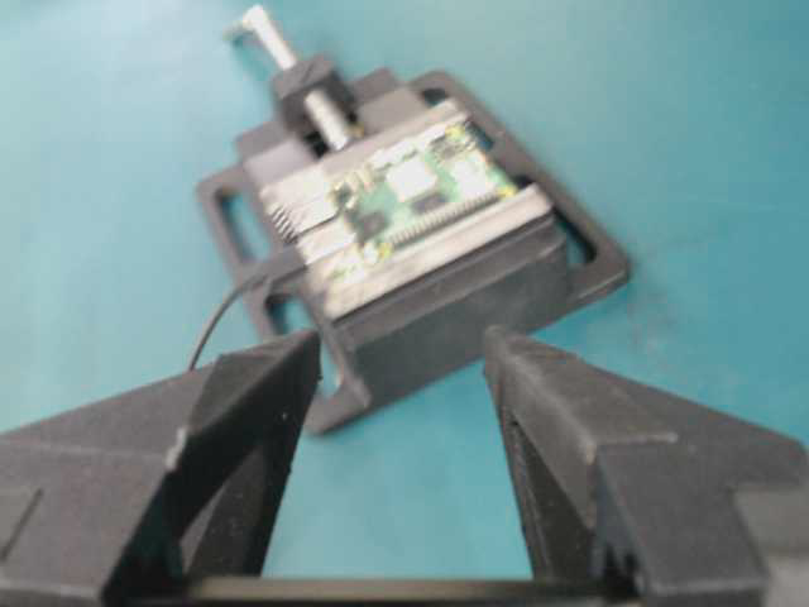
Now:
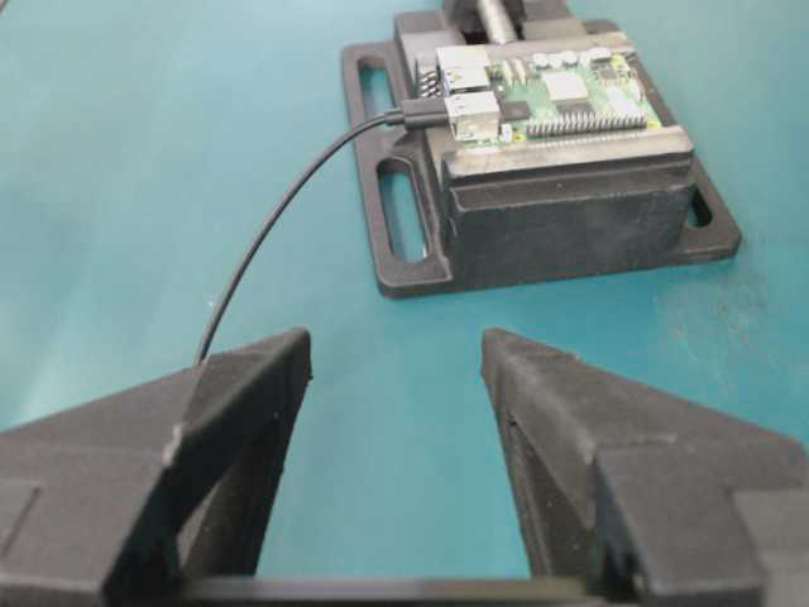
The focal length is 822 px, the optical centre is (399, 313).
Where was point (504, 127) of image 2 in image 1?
[365, 248]
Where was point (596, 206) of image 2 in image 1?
[478, 296]
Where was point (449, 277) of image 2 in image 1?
[366, 403]
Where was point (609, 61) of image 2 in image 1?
[445, 138]
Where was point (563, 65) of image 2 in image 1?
[403, 158]
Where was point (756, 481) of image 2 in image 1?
on the gripper
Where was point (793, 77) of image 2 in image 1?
[629, 66]
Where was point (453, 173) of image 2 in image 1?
[331, 315]
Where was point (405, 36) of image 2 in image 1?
[248, 161]
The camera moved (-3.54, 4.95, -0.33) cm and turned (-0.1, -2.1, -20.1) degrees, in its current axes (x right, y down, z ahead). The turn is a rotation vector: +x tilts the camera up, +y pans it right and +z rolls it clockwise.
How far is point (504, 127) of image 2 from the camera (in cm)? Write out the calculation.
Same point in image 1: (365, 248)
Lens distortion: small
Corrected for the turn = (365, 248) rotated by (0.1, 2.1, 20.1) degrees = (419, 244)
Shift in y = 244 - 127 = 117 px
Pixels from centre = 244 - 313 = -69 px
Depth = (focal length * move down - pixels from centre * move ahead) / shift = (822 * 4.95 - (-69) * (-0.33)) / 117 = (4068.9 - 22.77) / 117 = 4046.13 / 117 = 34.6 cm
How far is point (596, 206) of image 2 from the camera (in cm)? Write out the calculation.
Same point in image 1: (478, 296)
Lens distortion: small
Corrected for the turn = (478, 296) rotated by (0.1, 2.1, 20.1) degrees = (509, 328)
Shift in y = 328 - 206 = 122 px
Pixels from centre = 328 - 313 = 15 px
Depth = (focal length * move down - pixels from centre * move ahead) / shift = (822 * 4.95 - 15 * (-0.33)) / 122 = (4068.9 - (-4.95)) / 122 = 4073.85 / 122 = 33.4 cm
